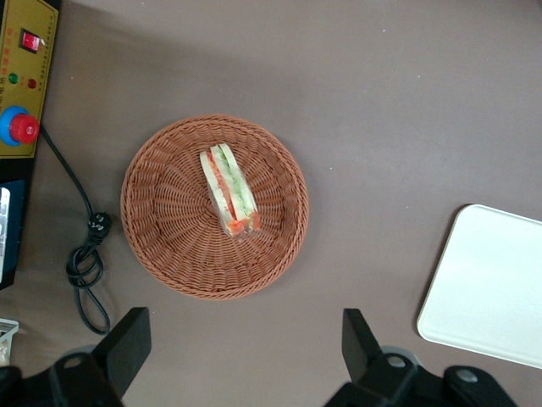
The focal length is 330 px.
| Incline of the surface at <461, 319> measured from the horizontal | 1° |
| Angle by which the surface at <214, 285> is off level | 58° |
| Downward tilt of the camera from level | 82° |
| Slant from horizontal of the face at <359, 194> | 0° |
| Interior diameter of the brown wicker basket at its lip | 27.5 centimetres |
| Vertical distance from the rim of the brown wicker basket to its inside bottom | 4.3 centimetres |
